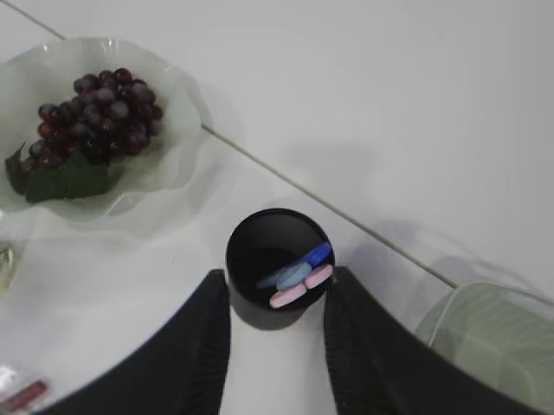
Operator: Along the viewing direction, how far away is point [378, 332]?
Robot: 0.084 m
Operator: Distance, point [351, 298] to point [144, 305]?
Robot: 0.338 m
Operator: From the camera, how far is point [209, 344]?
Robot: 0.087 m
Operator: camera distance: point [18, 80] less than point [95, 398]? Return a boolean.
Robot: False
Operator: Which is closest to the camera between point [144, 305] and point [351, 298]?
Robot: Point [351, 298]
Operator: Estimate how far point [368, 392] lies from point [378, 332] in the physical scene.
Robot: 0.011 m
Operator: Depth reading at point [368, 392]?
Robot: 0.077 m
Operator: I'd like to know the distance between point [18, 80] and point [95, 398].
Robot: 0.472 m
